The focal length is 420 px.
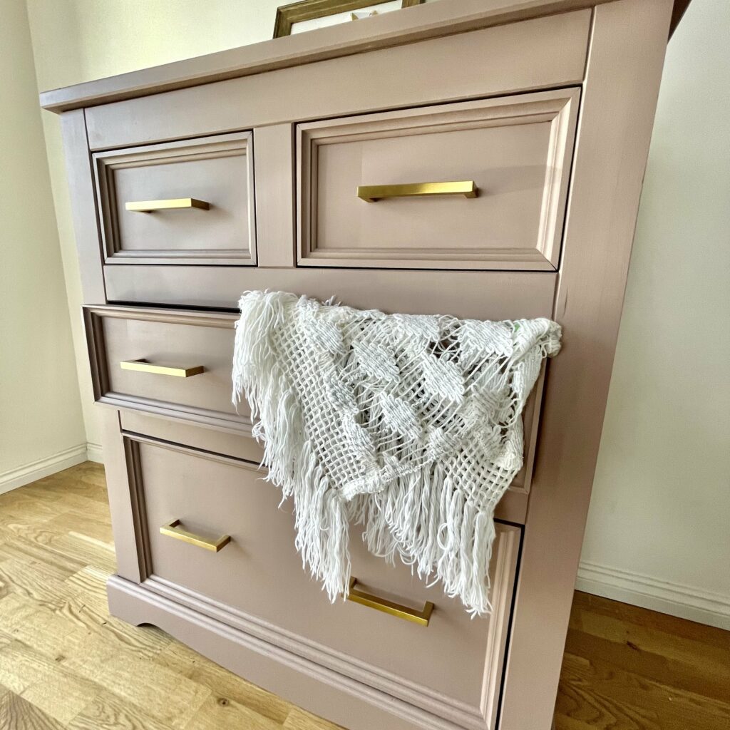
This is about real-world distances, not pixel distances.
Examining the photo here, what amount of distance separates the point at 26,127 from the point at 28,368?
809 millimetres

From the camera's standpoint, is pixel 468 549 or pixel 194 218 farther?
pixel 194 218

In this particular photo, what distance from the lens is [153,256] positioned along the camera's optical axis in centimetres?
71

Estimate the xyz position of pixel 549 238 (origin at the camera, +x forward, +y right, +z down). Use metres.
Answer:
(0.48, 0.22, -0.15)

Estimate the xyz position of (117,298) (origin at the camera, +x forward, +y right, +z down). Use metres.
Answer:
(0.77, -0.46, -0.12)

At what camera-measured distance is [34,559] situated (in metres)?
1.13

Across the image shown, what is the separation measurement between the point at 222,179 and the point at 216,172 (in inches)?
0.6

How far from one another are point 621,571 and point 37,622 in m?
1.36

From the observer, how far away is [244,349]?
545 mm

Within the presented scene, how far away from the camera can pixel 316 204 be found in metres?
0.60

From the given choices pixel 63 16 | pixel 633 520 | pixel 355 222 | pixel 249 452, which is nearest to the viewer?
pixel 355 222

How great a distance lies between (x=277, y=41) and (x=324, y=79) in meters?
0.08

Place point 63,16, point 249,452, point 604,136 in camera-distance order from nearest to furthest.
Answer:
point 604,136 < point 249,452 < point 63,16

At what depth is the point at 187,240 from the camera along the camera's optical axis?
0.69 m

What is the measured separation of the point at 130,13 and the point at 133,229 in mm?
942

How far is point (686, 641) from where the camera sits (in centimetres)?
91

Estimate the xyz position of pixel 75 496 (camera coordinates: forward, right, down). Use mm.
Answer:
(1448, -1007, 457)

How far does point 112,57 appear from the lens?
1.26 metres

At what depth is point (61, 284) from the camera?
1.54 meters

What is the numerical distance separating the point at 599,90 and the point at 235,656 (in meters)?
1.05

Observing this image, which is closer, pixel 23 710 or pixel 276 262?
pixel 276 262

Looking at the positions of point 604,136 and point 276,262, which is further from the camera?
point 276,262

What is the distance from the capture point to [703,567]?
945 mm
